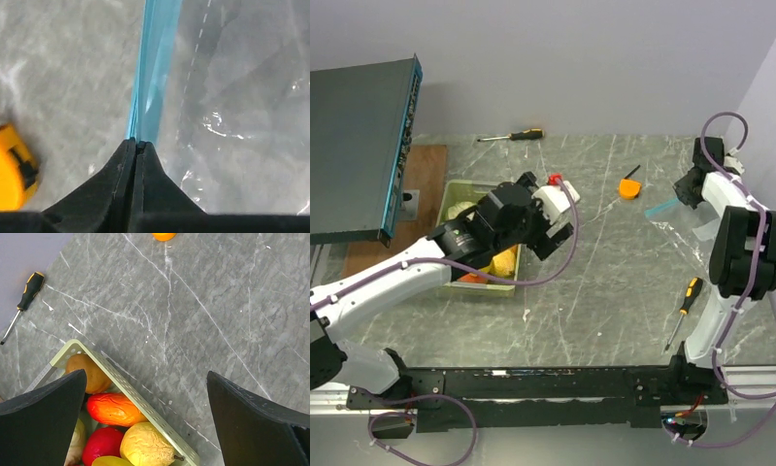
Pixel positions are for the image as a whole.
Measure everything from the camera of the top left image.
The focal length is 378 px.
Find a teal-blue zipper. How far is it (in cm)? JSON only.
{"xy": [163, 6], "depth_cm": 18.9}
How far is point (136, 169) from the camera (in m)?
0.110
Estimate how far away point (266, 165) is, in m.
0.197
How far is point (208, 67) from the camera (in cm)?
19.2
